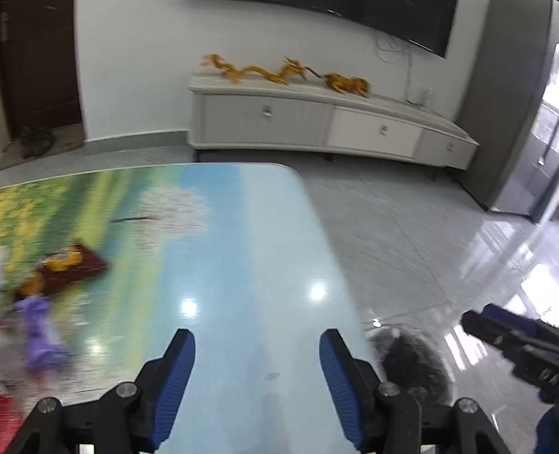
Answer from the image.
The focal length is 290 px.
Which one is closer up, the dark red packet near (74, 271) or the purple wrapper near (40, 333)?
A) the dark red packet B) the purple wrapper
B
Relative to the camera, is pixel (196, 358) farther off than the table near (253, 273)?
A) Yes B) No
B
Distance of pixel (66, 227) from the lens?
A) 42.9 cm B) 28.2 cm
B
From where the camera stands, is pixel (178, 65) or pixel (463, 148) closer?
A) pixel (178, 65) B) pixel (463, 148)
A
